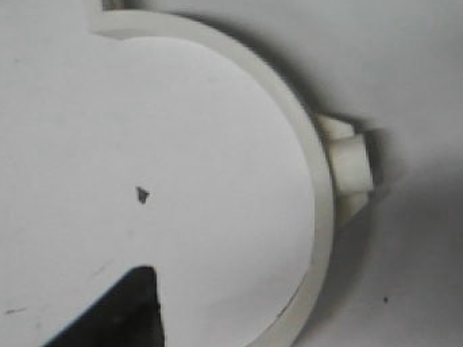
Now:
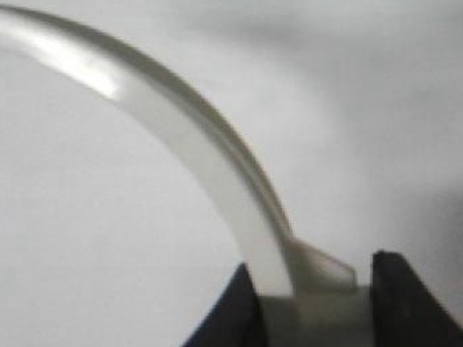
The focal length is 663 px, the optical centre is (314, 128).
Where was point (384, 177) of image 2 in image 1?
[1, 134]
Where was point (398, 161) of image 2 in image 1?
[9, 118]
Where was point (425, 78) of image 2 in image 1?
[14, 47]
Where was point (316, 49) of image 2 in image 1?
out of view
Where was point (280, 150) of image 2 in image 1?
out of view
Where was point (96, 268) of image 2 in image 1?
out of view
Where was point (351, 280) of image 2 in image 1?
on the gripper
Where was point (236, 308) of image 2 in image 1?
on the gripper
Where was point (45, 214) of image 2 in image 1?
out of view
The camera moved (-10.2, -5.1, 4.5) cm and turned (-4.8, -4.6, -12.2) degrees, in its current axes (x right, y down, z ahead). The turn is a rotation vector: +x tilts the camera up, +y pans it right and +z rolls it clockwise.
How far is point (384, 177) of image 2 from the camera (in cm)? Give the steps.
Match in image 1: (1, 134)
Lens distortion: small
With the camera's turn undone = (1, 134) rotated by (4.8, 4.6, 12.2) degrees = (73, 20)
Parallax in x = 73 - 384 = -311 px
Pixels from centre = 73 - 314 = -241 px
Depth = (focal length * move right - pixels from centre * move ahead) / parallax = (663 * (-10.2) - (-241) * 4.5) / (-311) = (-6762.6 - (-1084.5)) / (-311) = -5678.1 / (-311) = 18.3 cm
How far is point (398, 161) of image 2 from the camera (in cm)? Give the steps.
Match in image 1: (9, 118)
Lens distortion: small
With the camera's turn undone = (9, 118) rotated by (4.8, 4.6, 12.2) degrees = (83, 7)
Parallax in x = 83 - 398 = -315 px
Pixels from centre = 83 - 314 = -231 px
Depth = (focal length * move right - pixels from centre * move ahead) / parallax = (663 * (-10.2) - (-231) * 4.5) / (-315) = (-6762.6 - (-1039.5)) / (-315) = -5723.1 / (-315) = 18.2 cm
